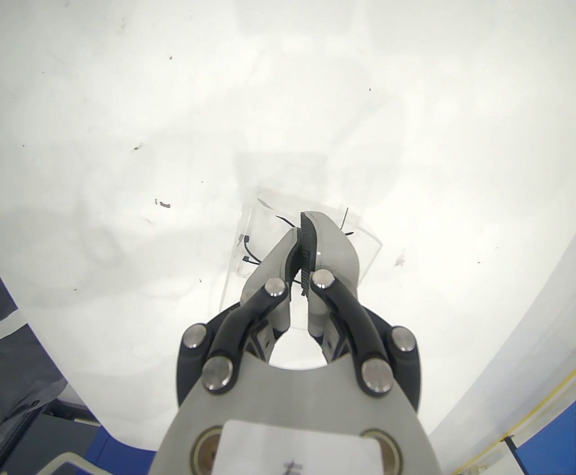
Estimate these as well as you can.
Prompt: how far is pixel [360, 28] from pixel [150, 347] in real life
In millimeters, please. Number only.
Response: 346

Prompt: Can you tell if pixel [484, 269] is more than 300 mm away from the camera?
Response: No.

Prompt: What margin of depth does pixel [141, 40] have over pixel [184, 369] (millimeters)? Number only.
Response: 53

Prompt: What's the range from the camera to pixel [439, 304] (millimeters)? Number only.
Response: 213

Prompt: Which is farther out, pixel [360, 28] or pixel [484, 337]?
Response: pixel [484, 337]

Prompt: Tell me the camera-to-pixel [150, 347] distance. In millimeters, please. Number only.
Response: 237

